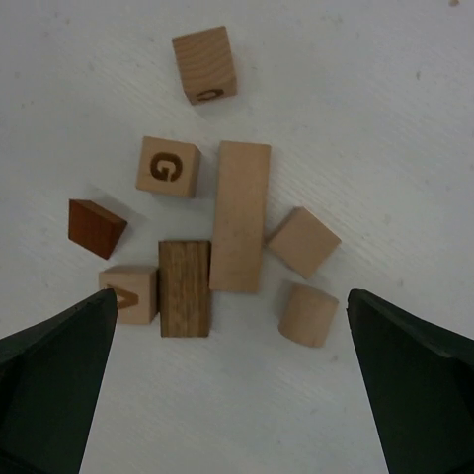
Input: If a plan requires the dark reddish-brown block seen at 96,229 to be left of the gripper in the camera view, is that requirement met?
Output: yes
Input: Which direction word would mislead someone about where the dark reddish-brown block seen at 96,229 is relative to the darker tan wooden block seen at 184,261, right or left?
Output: right
